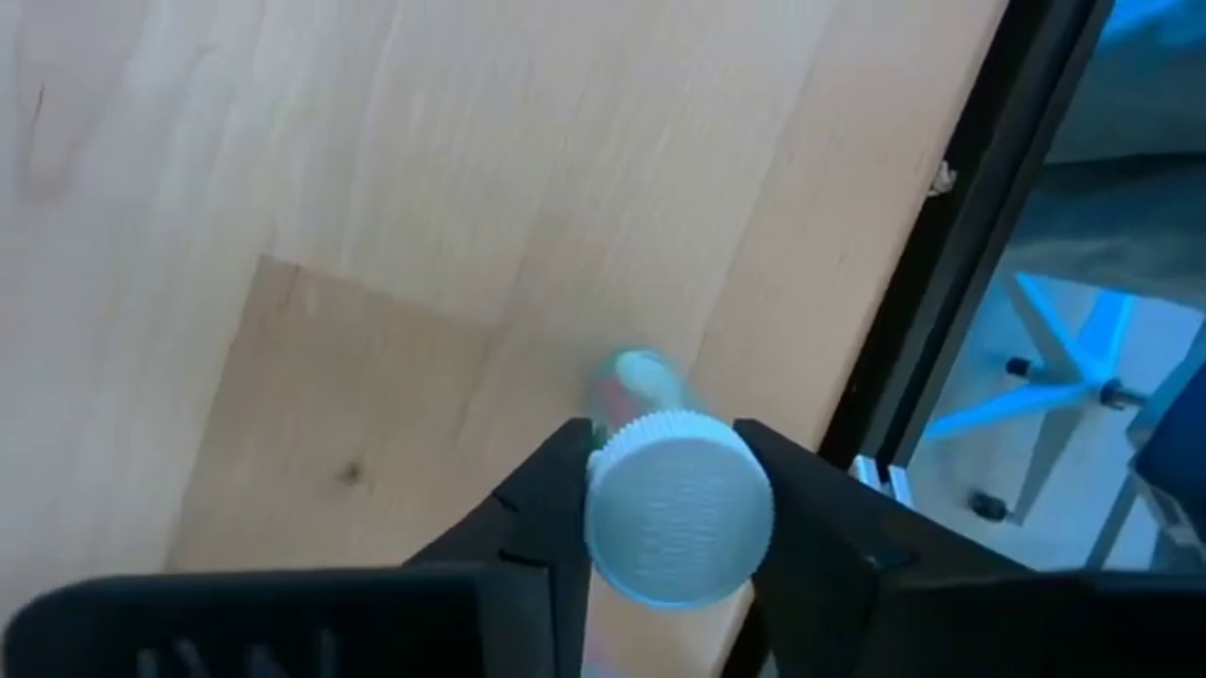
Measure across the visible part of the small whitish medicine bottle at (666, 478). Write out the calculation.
Physical size ≈ 2.4 cm
Edge pixels: (588, 478), (767, 478)
Size in pixels = 767 - 588 = 179 px
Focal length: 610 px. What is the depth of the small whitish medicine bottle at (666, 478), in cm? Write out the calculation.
Distance = focal length × physical size / size in pixels = 610 × 2.4 / 179 = 8.2 cm
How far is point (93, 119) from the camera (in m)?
0.103
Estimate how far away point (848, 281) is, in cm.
15.9
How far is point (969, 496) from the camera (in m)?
1.351
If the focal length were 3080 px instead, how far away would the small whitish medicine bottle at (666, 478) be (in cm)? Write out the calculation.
Distance = focal length × physical size / size in pixels = 3080 × 2.4 / 179 = 41.3 cm
